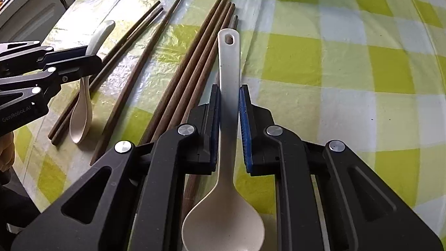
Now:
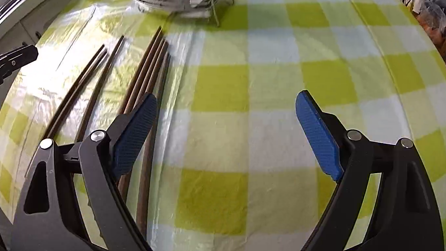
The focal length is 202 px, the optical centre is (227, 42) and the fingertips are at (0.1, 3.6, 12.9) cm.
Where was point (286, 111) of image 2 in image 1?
[355, 92]
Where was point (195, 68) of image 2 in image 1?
[265, 35]
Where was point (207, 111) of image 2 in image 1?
[278, 81]
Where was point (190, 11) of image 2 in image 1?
out of view
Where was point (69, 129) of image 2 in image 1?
[112, 87]
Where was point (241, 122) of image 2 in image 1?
[313, 96]
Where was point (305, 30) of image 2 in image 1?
[372, 15]
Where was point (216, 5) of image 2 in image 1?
out of view
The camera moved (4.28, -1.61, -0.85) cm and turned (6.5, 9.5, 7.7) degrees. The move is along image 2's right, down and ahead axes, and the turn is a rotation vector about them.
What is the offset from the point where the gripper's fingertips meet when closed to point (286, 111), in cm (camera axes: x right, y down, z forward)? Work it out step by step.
Match in image 1: (355, 92)
Lens distortion: too large to triangulate
Estimated depth ≈ 17.6 cm
Right of the camera ≈ 5.5 cm
Down from the camera ≈ 6.5 cm
Offset = (right, down, depth) − fingertips = (5.5, 6.5, 17.6) − (0.1, 3.6, 12.9) = (5.4, 2.9, 4.7) cm
Would closing now pinch that exact spot? no
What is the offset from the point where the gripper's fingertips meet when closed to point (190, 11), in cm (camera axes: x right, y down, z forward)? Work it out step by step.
Match in image 1: out of view, so can't triangulate
Estimated depth ≈ 26.1 cm
Right of the camera = (x − centre x) × depth / focal length = (190 − 227) × 26.1 / 202 = -4.8 cm
Down from the camera = (y − centre y) × depth / focal length = (11 − 42) × 26.1 / 202 = -4.0 cm
Offset = (right, down, depth) − fingertips = (-4.8, -4.0, 26.1) − (0.1, 3.6, 12.9) = (-4.9, -7.6, 13.2) cm
Would closing now pinch that exact spot? no
